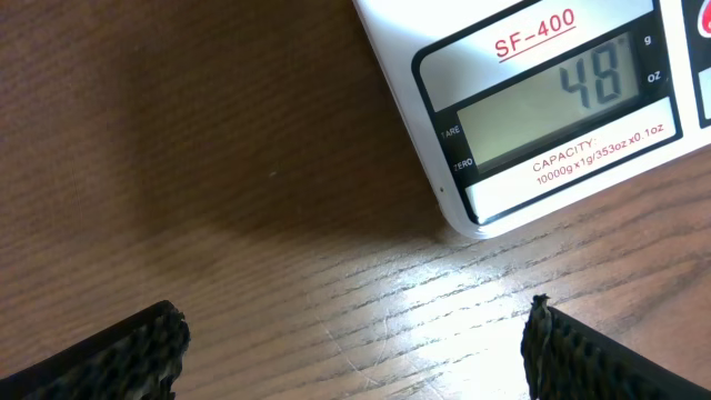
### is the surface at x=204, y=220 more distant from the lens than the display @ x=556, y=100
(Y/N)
Y

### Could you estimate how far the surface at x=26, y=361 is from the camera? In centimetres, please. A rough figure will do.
Close to 14 cm.

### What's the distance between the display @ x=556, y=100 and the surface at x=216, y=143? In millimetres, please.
Around 109 mm.

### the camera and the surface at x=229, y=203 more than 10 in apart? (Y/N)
N

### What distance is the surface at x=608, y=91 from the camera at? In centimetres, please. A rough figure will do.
10 cm, roughly.

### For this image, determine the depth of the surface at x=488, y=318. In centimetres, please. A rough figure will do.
Approximately 14 cm.

